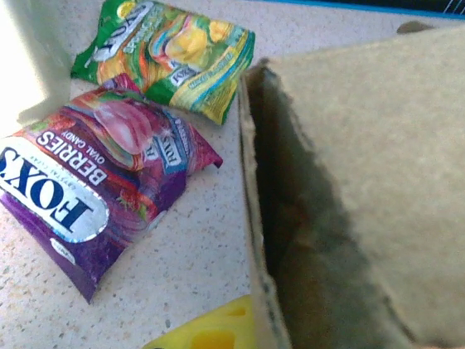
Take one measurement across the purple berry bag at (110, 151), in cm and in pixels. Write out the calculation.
Physical size ~ 12.8 cm
Opposite edges: (31, 233), (156, 105)
Apparent size = sqrt((156 - 31)**2 + (233 - 105)**2) = 179 px
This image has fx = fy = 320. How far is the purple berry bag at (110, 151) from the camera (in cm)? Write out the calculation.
Depth = focal length * physical size / apparent size = 320 * 12.8 / 179 = 22.9 cm
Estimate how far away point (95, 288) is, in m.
0.202
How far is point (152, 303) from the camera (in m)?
0.221
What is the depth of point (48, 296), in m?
0.210
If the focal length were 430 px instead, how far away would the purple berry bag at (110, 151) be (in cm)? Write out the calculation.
Depth = focal length * physical size / apparent size = 430 * 12.8 / 179 = 30.7 cm
